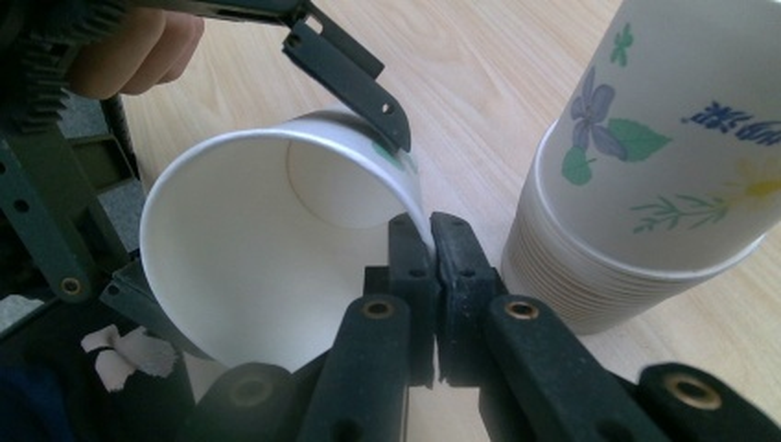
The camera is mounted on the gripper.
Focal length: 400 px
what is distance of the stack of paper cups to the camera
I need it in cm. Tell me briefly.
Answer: 9.1cm from the camera.
